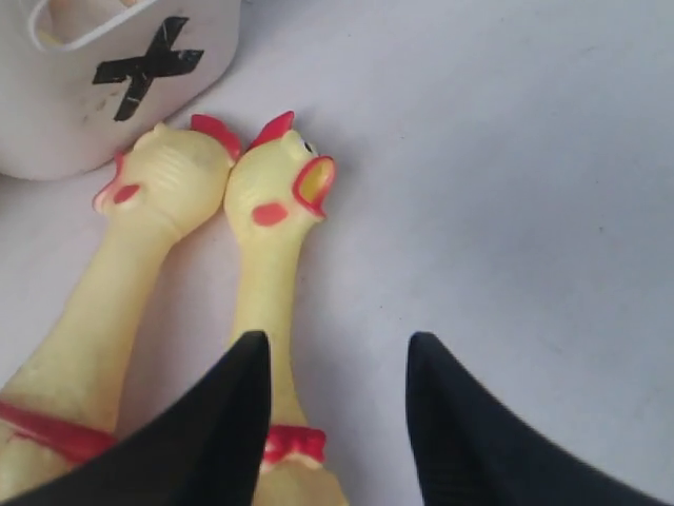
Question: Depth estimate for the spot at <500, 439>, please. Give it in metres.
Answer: 0.075 meters

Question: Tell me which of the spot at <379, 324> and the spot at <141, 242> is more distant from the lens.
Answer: The spot at <379, 324>

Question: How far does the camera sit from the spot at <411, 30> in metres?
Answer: 0.338 meters

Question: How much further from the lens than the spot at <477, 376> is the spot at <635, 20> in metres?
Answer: 0.114 meters

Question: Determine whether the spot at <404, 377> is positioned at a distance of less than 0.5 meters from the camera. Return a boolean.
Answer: True

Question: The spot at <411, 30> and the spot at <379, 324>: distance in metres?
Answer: 0.195 meters

